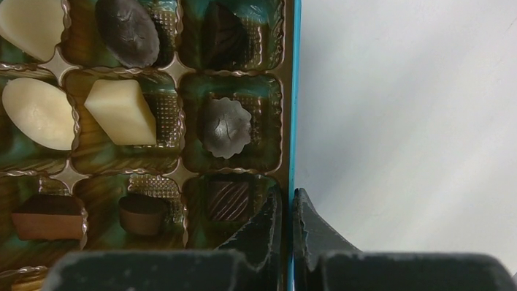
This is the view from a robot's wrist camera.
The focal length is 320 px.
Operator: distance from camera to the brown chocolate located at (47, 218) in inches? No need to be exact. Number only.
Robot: 5
